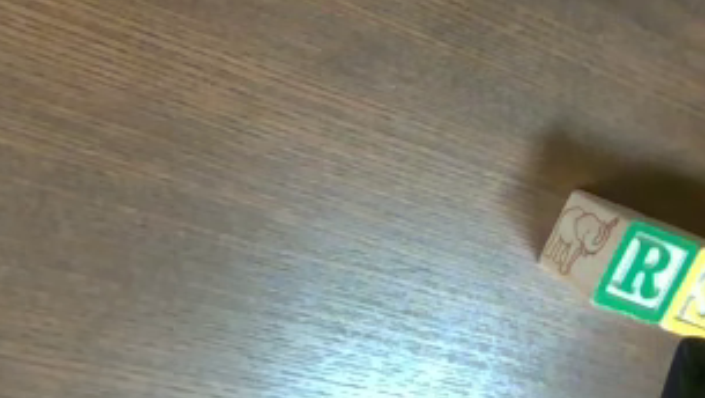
[request] Give me the range from the camera to pixel x=232, y=207. I need it in cm. Digits only.
[reply] 23.7
[request] How far is pixel x=278, y=130 from me, looking through this camera? I need it in cm. Digits only.
[reply] 23.4
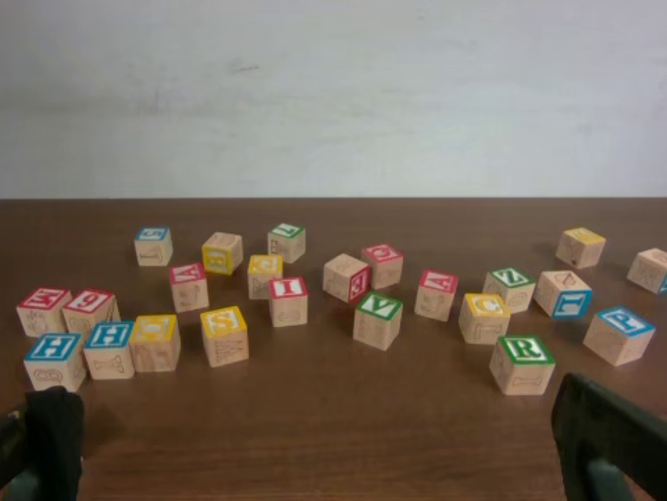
[request] Give me the range from the camera to pixel x=54, y=372. I need it in cm. Digits only.
[reply] 30.0
[request] How far is pixel x=127, y=71 from me, looking through this camera? I need it in cm. Digits only.
[reply] 54.4
